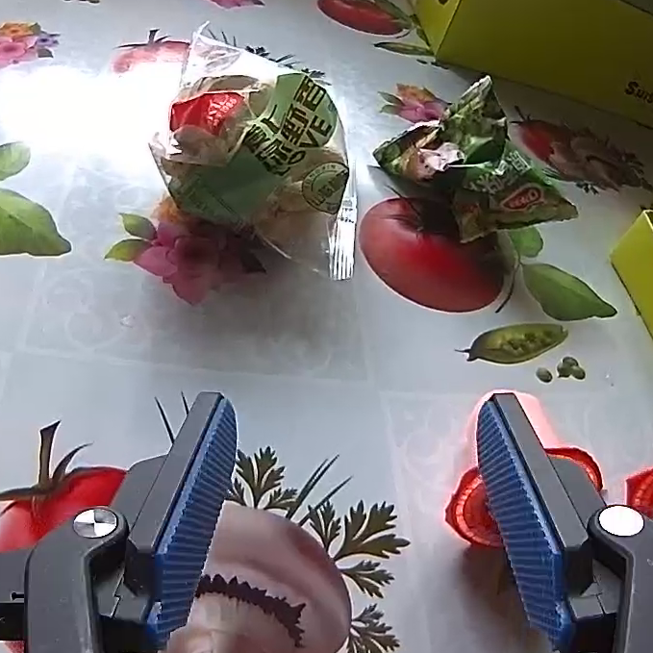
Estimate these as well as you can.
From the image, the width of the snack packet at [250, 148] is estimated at 8 centimetres.
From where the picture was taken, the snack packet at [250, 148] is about 22 centimetres away.
